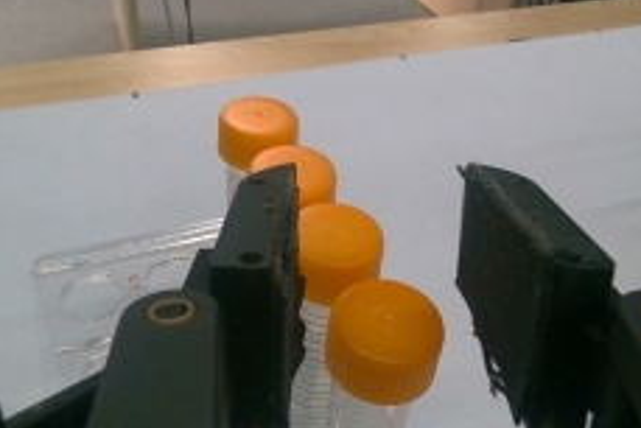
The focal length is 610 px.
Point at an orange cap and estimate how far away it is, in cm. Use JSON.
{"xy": [387, 323], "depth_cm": 10.7}
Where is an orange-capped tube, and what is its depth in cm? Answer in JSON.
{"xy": [312, 166], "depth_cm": 13.6}
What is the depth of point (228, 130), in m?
0.152
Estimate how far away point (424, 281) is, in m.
0.284
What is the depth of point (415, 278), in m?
0.285
